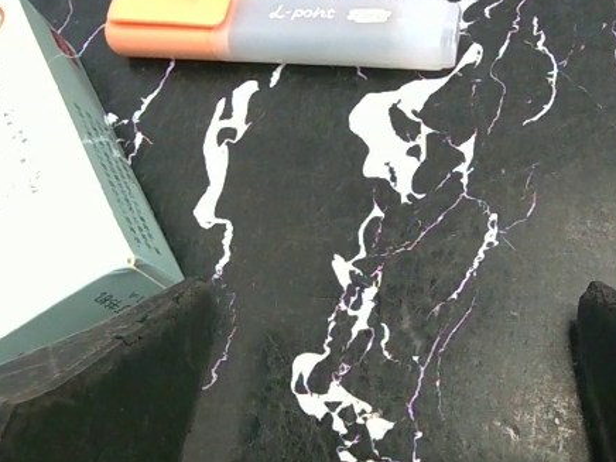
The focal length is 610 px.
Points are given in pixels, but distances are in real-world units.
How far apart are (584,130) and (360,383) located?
9.6cm

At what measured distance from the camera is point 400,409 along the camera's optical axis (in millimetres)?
153

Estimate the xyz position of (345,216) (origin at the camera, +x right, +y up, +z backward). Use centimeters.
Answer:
(1.1, 0.4, -17.7)

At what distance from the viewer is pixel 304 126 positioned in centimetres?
19.3

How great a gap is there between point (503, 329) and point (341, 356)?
43 millimetres

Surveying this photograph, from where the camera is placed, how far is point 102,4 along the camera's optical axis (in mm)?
237

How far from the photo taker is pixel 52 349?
0.349 ft

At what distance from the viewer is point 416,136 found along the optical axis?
181 millimetres

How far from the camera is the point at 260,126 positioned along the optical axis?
0.198 metres

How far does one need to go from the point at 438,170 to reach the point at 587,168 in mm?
42

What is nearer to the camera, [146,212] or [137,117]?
[146,212]

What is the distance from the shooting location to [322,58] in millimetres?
194

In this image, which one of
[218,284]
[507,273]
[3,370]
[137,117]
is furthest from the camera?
[137,117]

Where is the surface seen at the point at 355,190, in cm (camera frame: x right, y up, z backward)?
(1.4, 1.2, -18.0)

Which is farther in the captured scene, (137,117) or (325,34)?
(137,117)

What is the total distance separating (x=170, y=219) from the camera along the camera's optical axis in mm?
193

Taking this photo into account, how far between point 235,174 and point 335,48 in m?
0.050

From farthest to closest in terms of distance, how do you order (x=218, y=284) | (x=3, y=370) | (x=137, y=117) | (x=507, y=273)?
(x=137, y=117) → (x=218, y=284) → (x=507, y=273) → (x=3, y=370)

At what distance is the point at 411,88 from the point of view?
0.188 m

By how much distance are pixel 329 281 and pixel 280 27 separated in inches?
3.27

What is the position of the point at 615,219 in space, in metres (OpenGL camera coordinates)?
(0.083, 0.003, -0.155)

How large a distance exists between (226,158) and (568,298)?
0.110 metres

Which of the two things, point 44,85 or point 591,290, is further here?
point 44,85
